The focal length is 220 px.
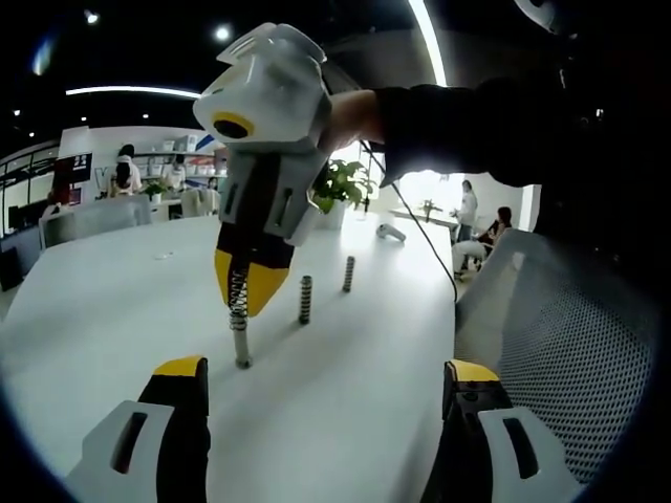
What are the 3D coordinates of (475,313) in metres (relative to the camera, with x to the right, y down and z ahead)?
(0.212, 0.081, 0.278)

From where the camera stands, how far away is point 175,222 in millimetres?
849

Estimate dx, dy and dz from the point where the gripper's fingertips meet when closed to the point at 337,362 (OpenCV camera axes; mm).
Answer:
(0, 42, 88)

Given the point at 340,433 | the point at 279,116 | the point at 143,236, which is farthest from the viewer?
the point at 143,236

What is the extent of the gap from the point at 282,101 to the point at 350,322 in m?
0.251

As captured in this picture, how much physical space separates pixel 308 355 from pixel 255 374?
2.30 inches

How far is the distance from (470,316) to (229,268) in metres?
0.326

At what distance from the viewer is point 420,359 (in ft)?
0.690

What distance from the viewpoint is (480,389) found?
6.8cm

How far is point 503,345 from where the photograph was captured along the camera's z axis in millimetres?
176

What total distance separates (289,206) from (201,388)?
0.119 metres

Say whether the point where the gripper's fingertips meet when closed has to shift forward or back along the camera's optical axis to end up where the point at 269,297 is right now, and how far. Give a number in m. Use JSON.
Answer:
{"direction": "forward", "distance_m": 0.042}

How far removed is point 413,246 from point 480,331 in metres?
0.580

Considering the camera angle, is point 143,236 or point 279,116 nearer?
point 279,116

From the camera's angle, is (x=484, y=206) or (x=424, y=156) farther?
(x=484, y=206)

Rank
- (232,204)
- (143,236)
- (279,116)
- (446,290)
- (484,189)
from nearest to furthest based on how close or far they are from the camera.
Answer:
(279,116), (232,204), (446,290), (143,236), (484,189)

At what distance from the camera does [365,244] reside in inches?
28.83

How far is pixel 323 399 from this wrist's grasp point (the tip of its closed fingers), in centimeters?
7.0

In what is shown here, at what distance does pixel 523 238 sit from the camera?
0.246 metres

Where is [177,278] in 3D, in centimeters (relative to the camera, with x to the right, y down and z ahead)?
(-28.0, 3.3, 32.8)

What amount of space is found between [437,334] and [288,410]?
0.209 metres

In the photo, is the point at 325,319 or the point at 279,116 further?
the point at 325,319

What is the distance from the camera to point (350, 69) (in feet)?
8.391

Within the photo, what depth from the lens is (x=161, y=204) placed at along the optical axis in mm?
2119

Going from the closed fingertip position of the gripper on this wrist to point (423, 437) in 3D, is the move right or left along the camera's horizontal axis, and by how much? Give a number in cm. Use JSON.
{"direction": "right", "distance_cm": 6.4}

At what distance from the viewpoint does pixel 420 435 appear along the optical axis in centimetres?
12.0

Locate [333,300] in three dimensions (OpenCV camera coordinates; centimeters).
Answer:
(0.0, 6.1, 33.0)
